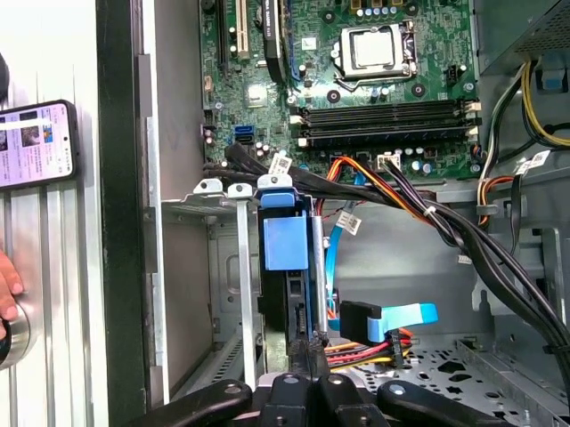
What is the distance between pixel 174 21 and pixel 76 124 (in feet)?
0.520

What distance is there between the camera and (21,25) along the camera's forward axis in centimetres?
36.3

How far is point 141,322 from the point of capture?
16.2 cm

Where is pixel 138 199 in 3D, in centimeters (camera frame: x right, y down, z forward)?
(-6.8, -0.9, 16.5)

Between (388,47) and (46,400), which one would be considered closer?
(388,47)

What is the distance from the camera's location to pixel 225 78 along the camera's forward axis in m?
0.323

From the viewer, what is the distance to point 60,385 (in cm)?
34.7

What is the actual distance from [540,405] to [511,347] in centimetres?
9.5

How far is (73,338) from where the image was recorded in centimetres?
34.8

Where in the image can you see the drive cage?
(207,200)

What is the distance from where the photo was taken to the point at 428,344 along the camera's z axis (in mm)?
314

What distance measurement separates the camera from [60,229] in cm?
35.1

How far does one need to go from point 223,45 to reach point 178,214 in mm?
169

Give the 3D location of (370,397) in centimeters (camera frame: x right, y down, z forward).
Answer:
(2.7, 5.5, 10.8)

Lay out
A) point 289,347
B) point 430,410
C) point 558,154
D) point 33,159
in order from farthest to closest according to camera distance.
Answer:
point 33,159
point 558,154
point 289,347
point 430,410

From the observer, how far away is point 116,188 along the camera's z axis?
0.540 ft

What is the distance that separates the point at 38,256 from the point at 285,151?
0.270m

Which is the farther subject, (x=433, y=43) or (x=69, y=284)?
(x=69, y=284)
